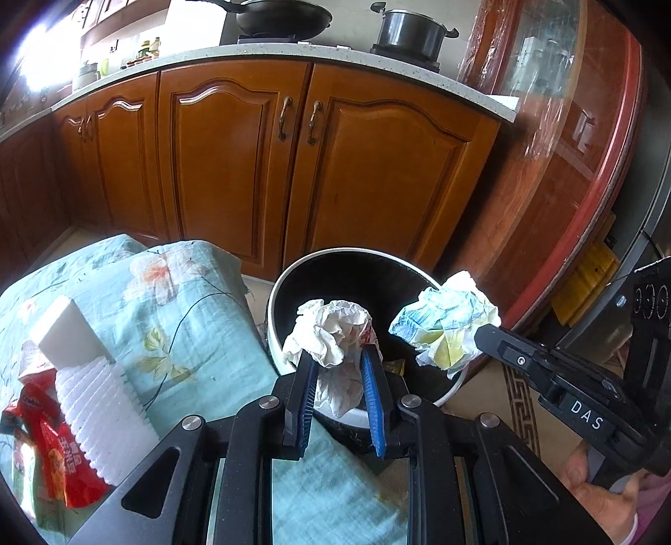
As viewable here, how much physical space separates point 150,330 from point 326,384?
0.192 metres

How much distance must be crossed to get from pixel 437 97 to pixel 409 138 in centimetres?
12.2

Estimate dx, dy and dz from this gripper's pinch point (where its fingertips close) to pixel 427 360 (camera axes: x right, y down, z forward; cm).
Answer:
(7.8, 3.2, 8.4)

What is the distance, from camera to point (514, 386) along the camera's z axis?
83.3 centimetres

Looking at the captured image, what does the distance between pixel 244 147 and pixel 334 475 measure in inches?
26.58

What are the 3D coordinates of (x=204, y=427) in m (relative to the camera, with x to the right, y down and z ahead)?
(-0.040, 0.043, 0.063)

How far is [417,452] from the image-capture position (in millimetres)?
56

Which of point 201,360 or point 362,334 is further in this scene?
point 201,360

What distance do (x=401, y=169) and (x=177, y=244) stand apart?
0.491 m

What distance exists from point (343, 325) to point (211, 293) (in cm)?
18.9

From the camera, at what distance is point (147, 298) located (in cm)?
22.6

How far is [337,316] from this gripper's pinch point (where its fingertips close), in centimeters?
2.2

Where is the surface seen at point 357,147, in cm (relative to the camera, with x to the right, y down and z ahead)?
(4.3, -30.8, 53.9)

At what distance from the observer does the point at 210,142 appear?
563mm

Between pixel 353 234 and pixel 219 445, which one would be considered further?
pixel 353 234

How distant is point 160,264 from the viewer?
0.264 metres

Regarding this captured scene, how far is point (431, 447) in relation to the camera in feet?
0.185

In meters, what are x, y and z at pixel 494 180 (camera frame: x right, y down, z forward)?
(0.404, -0.271, 0.560)

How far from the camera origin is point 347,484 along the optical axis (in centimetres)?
14.9

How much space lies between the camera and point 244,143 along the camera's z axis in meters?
0.560

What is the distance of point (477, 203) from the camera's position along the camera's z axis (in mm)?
638

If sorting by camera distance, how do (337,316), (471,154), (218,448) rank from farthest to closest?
(471,154) → (337,316) → (218,448)

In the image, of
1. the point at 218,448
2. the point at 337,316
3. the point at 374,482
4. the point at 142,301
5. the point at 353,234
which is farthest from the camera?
the point at 353,234

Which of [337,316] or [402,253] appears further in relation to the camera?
[402,253]

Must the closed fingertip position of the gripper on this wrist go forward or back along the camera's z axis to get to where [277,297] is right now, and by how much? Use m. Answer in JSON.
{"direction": "forward", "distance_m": 0.102}

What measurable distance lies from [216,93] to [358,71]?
34.9 cm

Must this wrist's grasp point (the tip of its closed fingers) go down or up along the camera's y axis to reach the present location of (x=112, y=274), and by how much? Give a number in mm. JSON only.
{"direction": "up", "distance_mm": 47}
